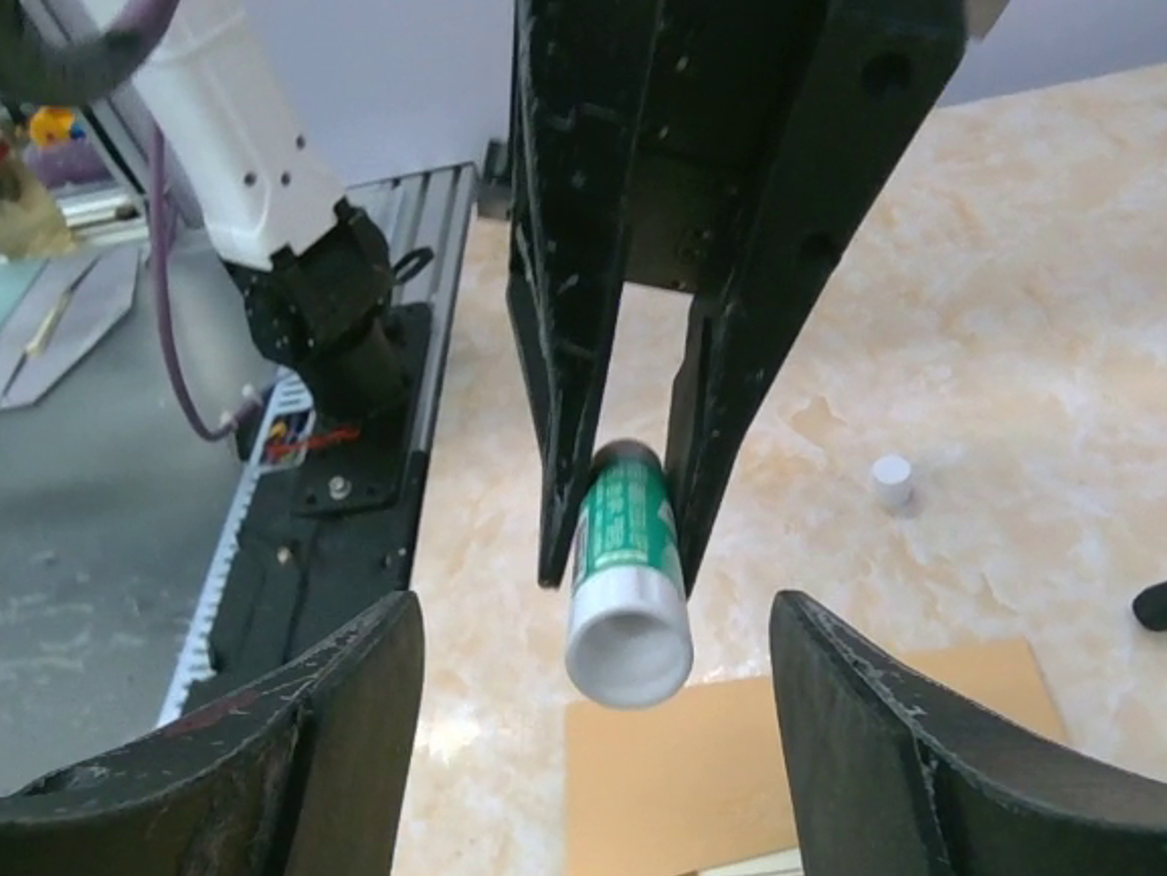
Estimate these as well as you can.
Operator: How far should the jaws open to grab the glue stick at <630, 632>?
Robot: I'd say 18 millimeters.
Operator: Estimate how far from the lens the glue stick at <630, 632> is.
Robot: Depth: 132 millimeters.
